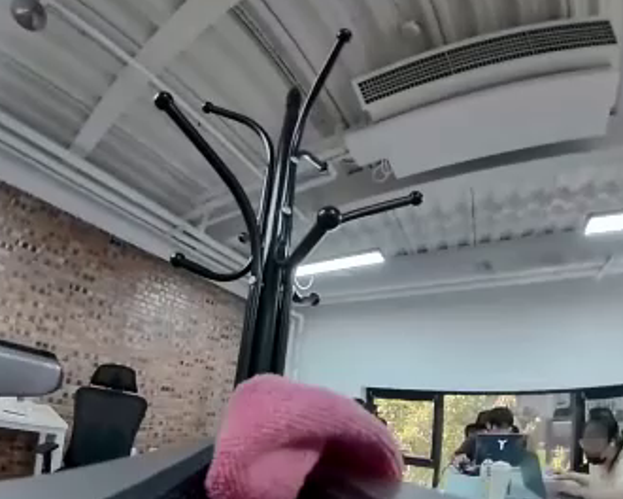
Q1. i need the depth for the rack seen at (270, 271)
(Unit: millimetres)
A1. 319 mm

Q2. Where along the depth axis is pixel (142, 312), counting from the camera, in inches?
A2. 93.4 in

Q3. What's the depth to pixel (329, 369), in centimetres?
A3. 354.5 cm

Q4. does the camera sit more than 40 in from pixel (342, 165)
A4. yes

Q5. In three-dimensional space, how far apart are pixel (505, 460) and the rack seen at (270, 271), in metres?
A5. 2.215 m

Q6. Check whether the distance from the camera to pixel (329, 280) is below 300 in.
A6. yes

